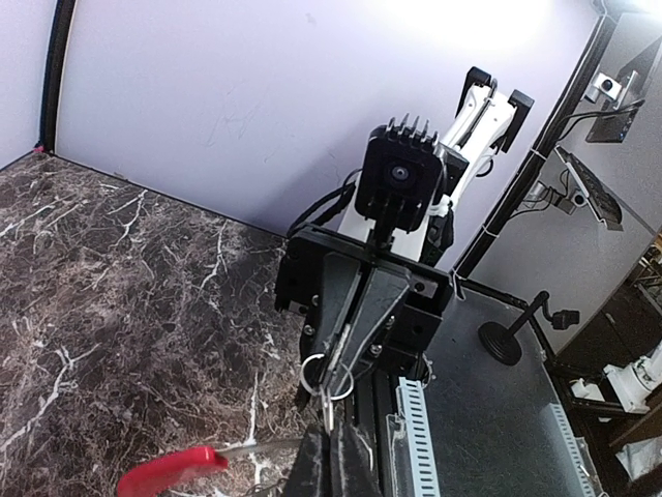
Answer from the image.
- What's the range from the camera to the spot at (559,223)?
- roughly 89.9 cm
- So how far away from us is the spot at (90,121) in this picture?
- roughly 62.3 cm
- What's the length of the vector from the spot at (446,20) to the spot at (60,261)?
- roughly 72.5 cm
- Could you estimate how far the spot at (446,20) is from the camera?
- roughly 50.7 cm
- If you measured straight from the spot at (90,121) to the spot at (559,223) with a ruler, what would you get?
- roughly 125.7 cm
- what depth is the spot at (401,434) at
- roughly 41.0 cm
